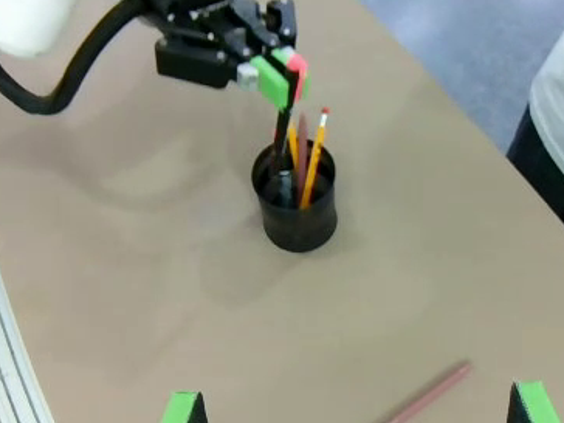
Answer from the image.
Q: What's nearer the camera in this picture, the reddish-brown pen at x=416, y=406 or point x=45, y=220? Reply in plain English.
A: In this photo, of the reddish-brown pen at x=416, y=406 and point x=45, y=220, the one closer to the camera is the reddish-brown pen at x=416, y=406.
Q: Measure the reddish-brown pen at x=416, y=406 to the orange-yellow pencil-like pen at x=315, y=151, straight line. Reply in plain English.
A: A string stretched from the reddish-brown pen at x=416, y=406 to the orange-yellow pencil-like pen at x=315, y=151 would measure 0.269 meters.
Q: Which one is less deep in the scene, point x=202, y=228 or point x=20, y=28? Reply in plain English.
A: Checking point x=202, y=228 against point x=20, y=28, the one with less depth is point x=20, y=28.
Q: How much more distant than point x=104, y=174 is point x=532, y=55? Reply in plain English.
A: The range offset of point x=532, y=55 beyond point x=104, y=174 is 1.235 meters.
